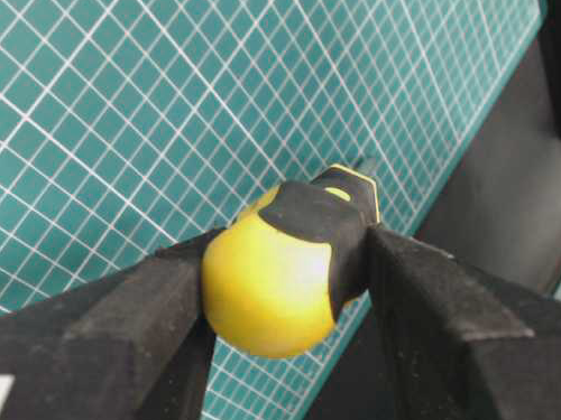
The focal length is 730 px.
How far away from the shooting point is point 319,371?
379 millimetres

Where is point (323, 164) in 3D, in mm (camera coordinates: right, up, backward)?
(18, 19, -309)

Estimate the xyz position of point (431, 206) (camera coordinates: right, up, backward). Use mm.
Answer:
(81, 2, -393)

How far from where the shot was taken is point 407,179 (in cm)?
36.5

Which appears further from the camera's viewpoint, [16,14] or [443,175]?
[443,175]

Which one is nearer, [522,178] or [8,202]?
[8,202]

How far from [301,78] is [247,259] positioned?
0.543ft

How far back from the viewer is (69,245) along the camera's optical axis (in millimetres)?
231

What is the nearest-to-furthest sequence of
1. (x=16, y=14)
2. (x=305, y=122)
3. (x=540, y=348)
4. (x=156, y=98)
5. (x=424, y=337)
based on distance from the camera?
(x=540, y=348) < (x=424, y=337) < (x=16, y=14) < (x=156, y=98) < (x=305, y=122)

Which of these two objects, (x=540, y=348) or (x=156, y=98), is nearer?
(x=540, y=348)

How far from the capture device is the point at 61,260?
0.231m

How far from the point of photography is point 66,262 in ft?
0.765

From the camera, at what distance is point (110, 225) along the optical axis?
0.787ft

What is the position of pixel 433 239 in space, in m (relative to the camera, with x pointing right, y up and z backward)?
(0.086, -0.016, -0.410)

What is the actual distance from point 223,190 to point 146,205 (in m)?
0.035

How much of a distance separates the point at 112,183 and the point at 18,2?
0.065 meters

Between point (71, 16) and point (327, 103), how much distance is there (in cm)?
12.1

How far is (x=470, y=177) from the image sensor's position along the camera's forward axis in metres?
0.411

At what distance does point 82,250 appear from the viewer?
0.773ft

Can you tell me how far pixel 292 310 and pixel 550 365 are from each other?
49mm

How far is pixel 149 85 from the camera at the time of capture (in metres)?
0.229

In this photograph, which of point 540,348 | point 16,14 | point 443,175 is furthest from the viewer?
point 443,175
